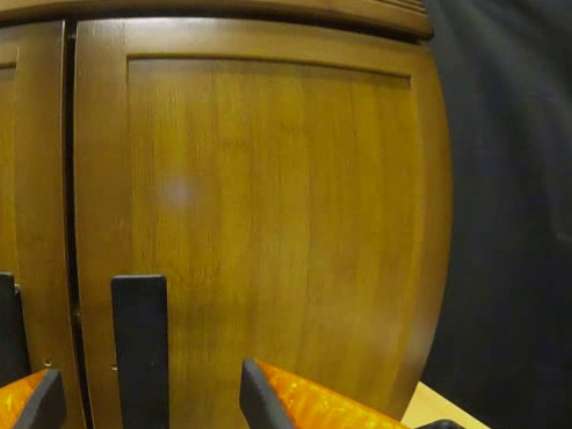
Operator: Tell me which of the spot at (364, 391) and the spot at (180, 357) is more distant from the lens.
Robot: The spot at (364, 391).
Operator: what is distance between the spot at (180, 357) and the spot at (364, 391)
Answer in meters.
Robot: 0.177 meters.
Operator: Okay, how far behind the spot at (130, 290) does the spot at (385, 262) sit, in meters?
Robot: 0.092 meters.
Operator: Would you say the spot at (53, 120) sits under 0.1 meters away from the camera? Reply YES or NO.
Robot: NO.
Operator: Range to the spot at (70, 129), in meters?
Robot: 0.204 meters.
